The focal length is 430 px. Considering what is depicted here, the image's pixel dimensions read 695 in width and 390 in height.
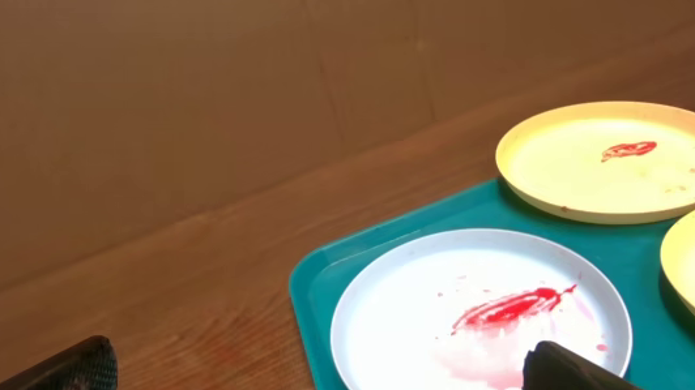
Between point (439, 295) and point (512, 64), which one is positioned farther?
point (512, 64)

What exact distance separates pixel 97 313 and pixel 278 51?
1.286 ft

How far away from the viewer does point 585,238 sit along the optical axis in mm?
354

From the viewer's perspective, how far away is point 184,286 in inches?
17.76

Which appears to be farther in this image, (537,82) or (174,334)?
(537,82)

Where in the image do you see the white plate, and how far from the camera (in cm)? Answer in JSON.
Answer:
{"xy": [476, 333], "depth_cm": 29.2}

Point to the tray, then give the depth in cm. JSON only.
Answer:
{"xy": [319, 299], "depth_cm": 37.0}

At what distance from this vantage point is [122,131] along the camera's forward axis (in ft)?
1.79

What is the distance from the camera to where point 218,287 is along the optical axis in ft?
1.42

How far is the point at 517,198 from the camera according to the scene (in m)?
0.43

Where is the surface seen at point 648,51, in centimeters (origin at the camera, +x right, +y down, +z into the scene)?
(45.8, -21.9, 68.1)

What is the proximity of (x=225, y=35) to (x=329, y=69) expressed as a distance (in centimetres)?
14.6

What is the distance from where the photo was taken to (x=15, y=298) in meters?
0.53

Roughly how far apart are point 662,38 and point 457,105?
354mm

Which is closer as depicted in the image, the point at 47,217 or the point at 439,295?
the point at 439,295

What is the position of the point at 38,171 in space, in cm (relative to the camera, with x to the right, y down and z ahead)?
(-40.8, -3.1, 53.2)

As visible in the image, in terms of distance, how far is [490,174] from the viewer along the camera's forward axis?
0.49 metres

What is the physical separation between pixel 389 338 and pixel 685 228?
221mm

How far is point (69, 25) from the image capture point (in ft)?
1.60
